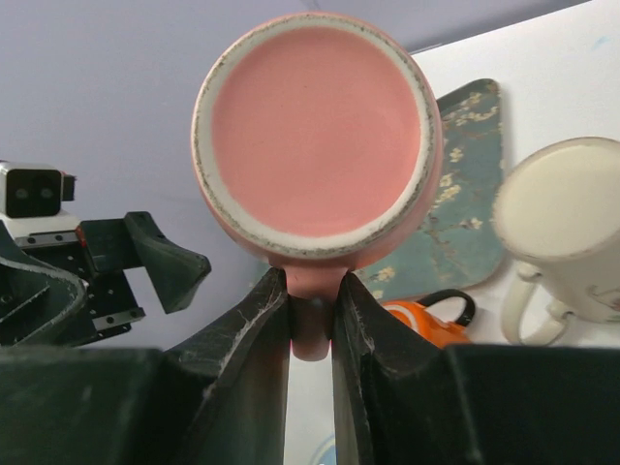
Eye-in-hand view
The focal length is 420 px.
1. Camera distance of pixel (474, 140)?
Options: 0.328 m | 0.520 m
0.520 m
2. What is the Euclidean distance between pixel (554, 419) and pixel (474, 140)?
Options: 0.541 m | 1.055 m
0.541 m
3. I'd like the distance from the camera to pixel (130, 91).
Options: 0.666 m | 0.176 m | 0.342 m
0.666 m
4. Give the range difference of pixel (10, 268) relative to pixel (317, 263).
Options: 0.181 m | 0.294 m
0.181 m
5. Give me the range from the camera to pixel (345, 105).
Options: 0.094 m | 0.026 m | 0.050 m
0.094 m
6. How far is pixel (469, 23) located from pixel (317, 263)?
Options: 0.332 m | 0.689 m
0.689 m
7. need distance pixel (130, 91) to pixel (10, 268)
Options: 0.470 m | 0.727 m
0.470 m
